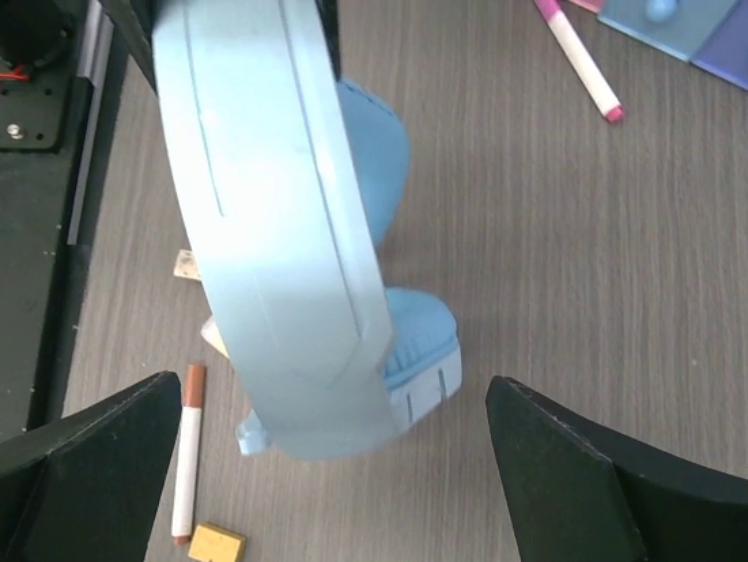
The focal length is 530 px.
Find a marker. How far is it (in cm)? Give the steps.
Location: (192, 407)
Edges: (180, 545), (195, 363)
Apparent size = √((195 − 180)² + (545 − 363)²) = 183 px
Physical size ≈ 12.3 cm
Depth = focal length × physical size / apparent size = 530 × 12.3 / 183 = 35.6 cm
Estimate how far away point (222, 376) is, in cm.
38.3
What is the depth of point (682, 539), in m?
0.065
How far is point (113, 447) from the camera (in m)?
0.108
